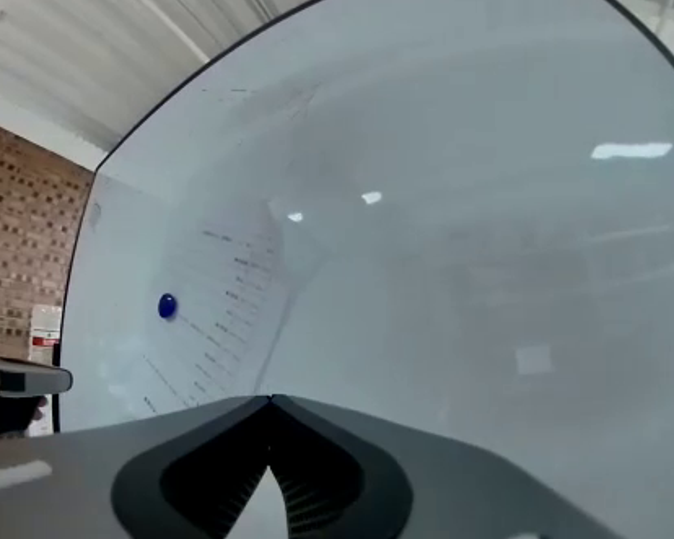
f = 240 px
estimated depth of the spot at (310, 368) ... 17.2 cm.
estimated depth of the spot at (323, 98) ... 22.5 cm.
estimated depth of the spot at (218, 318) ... 20.8 cm.
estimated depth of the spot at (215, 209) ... 24.0 cm.
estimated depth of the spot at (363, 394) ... 15.8 cm.
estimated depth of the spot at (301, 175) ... 21.2 cm.
